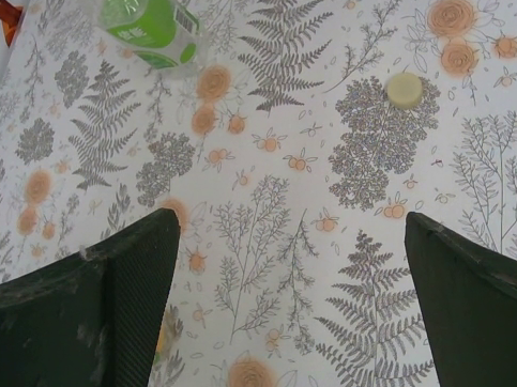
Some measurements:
The depth of the small yellow-green bottle cap is 35.9 centimeters.
To grasp the small yellow-green bottle cap, the gripper must open about 2.9 centimeters.
